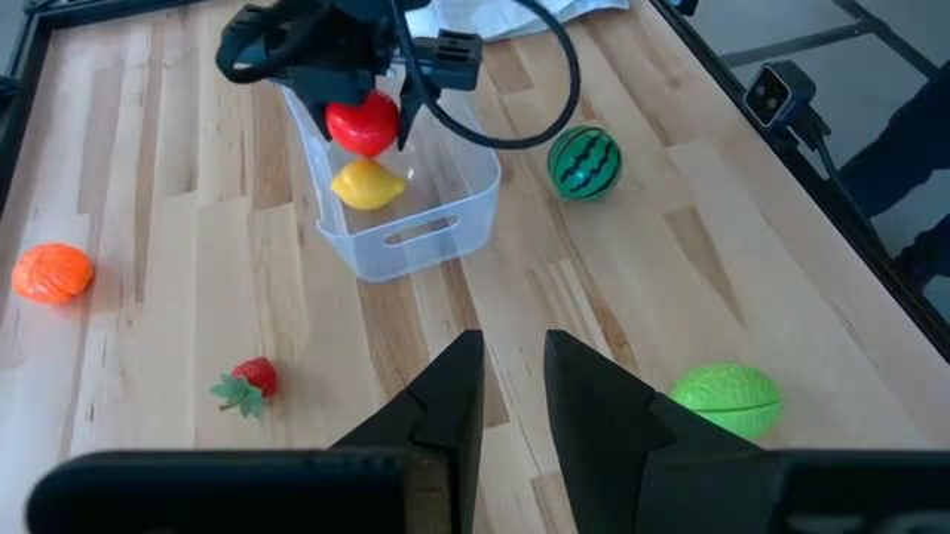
Query: Suppose the strawberry at [248, 386] gets towed away from the striped green watermelon at [585, 160]. Which side of the strawberry at [248, 386] is at the front, right or left?
Result: left
Query: Would moving the striped green watermelon at [585, 160] a bit to the left, as the camera sees it, bring it sideways closer to the yellow lemon at [367, 186]?
Result: yes
Query: If the gripper is at the image centre, which way, right or left, must it move in the image to get away from the strawberry at [248, 386]?
Result: right
Query: If the screen darkens row by row starting at the bottom, which of the yellow lemon at [367, 186] or the strawberry at [248, 386] goes dark first?
Result: the strawberry
